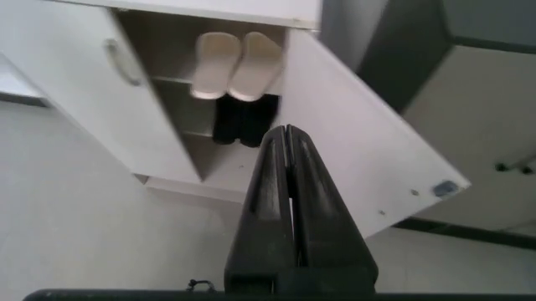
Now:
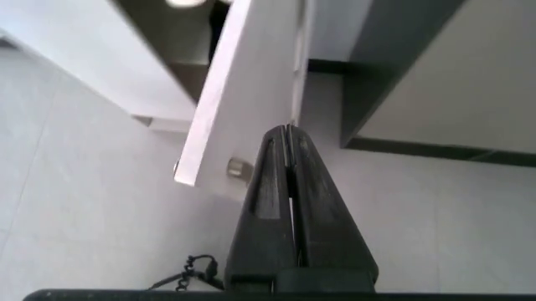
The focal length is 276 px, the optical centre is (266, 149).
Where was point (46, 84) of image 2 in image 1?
[55, 140]
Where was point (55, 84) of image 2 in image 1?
[64, 140]
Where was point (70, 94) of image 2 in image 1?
[76, 150]
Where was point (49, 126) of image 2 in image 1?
[49, 178]
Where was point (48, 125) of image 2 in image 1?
[48, 177]
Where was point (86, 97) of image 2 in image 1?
[91, 154]
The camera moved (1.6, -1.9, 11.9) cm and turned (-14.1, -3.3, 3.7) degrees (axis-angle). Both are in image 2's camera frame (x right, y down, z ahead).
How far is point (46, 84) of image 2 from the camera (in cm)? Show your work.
Match in image 1: (55, 140)
Lens distortion: small
Without the rotation = (55, 140) rotated by (14.1, 3.3, -3.7) degrees = (71, 85)
Shift in x = 71 - 46 = 25 px
Pixels from centre = 71 - 266 = -195 px
Depth = (focal length * move right - pixels from centre * move ahead) / shift = (276 * 1.6 - (-195) * 11.9) / 25 = (441.6 - (-2320.5)) / 25 = 2762.1 / 25 = 110.5 cm
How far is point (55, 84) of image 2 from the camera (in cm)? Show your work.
Match in image 1: (64, 140)
Lens distortion: small
Without the rotation = (64, 140) rotated by (14.1, 3.3, -3.7) degrees = (79, 85)
Shift in x = 79 - 55 = 24 px
Pixels from centre = 79 - 266 = -187 px
Depth = (focal length * move right - pixels from centre * move ahead) / shift = (276 * 1.6 - (-187) * 11.9) / 24 = (441.6 - (-2225.3)) / 24 = 2666.9 / 24 = 111.1 cm
